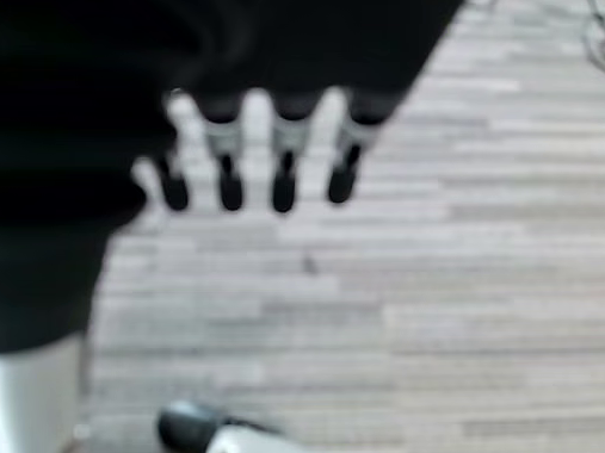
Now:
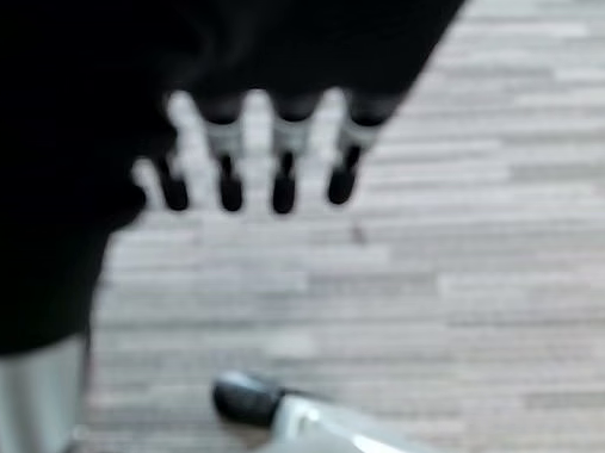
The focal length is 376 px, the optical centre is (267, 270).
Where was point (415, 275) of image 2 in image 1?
[362, 305]
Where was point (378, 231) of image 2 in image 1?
[329, 263]
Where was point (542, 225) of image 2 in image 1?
[478, 261]
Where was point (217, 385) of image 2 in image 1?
[163, 415]
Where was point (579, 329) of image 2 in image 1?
[512, 359]
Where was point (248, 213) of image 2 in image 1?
[204, 242]
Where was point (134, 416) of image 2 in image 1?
hidden
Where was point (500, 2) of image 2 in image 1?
[443, 59]
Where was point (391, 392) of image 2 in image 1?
[337, 421]
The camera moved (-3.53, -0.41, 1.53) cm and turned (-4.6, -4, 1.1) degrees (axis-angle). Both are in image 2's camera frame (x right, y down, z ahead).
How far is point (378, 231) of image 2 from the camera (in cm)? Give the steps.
In image 1: (329, 263)
Lens distortion: small
Corrected for the turn = (329, 263) rotated by (4.6, 4, -1.1) degrees = (356, 231)
Disparity in x = 356 - 378 = -22 px
Pixels from centre = 356 - 267 = 89 px
Depth = (focal length · move right - pixels from centre · move ahead) / disparity = (376 · (-3.53) - 89 · 1.53) / (-22) = (-1327.28 - 136.17) / (-22) = -1463.45 / (-22) = 66.5 cm
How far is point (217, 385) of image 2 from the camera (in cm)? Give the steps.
In image 1: (163, 415)
Lens distortion: small
Corrected for the turn = (163, 415) rotated by (4.6, 4, -1.1) degrees = (196, 381)
Disparity in x = 196 - 217 = -21 px
Pixels from centre = 196 - 267 = -71 px
Depth = (focal length · move right - pixels from centre · move ahead) / disparity = (376 · (-3.53) - (-71) · 1.53) / (-21) = (-1327.28 - (-108.63)) / (-21) = -1218.65 / (-21) = 58.0 cm
